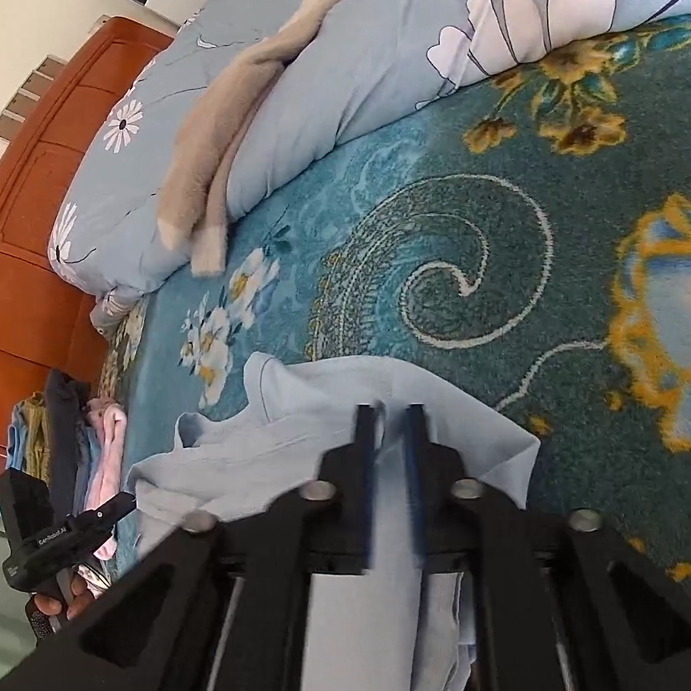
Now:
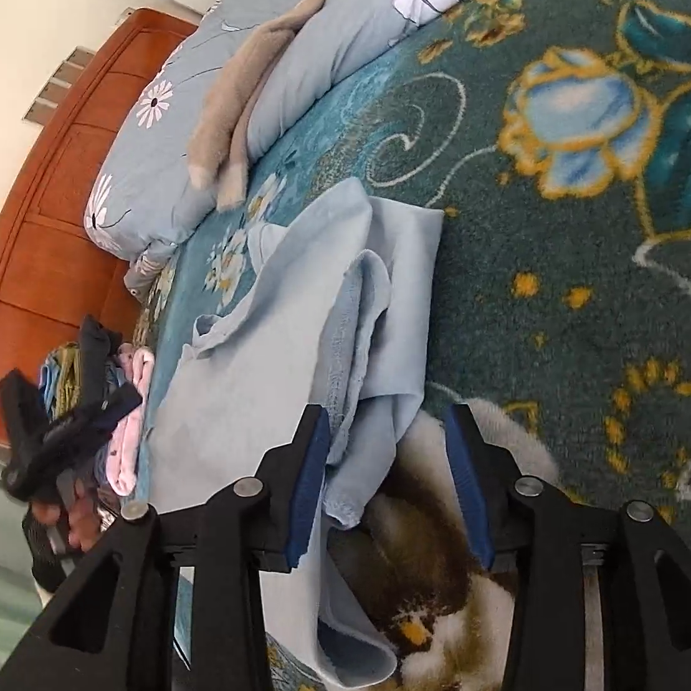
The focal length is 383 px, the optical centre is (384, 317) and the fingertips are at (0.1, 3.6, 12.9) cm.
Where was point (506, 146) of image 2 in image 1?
[620, 350]
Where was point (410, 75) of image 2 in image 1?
[454, 165]
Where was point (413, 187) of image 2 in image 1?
[480, 364]
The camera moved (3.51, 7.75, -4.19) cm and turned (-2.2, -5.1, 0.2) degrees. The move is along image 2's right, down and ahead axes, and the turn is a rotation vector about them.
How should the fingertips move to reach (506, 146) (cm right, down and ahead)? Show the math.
Same point in image 1: (620, 350)
Lens distortion: too large to triangulate
Estimated depth ≈ 14.2 cm
Right of the camera ≈ 5.1 cm
Down from the camera ≈ -7.1 cm
Offset = (right, down, depth) - fingertips = (5.1, -7.1, 14.2) - (0.1, 3.6, 12.9) = (5.0, -10.7, 1.3) cm
If I closed now, would that point be between the fingertips? no
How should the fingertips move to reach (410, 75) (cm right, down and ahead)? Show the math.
Same point in image 1: (454, 165)
Lens distortion: large, but it mostly cancels out here
Without the rotation = (454, 165) rotated by (2.2, 5.1, -0.2) degrees = (491, 144)
Disparity in x = 491 - 410 = 81 px
Pixels from centre = 491 - 384 = 107 px
Depth = (focal length · move right - pixels from centre · move ahead) / disparity = (383 · 3.51 - 107 · (-4.19)) / 81 = (1344.33 - (-448.33)) / 81 = 1792.66 / 81 = 22.1 cm
Right of the camera ≈ 1.7 cm
Down from the camera ≈ -16.4 cm
Offset = (right, down, depth) - fingertips = (1.7, -16.4, 22.1) - (0.1, 3.6, 12.9) = (1.6, -20.0, 9.2) cm
If I closed now, would that point be between the fingertips? no
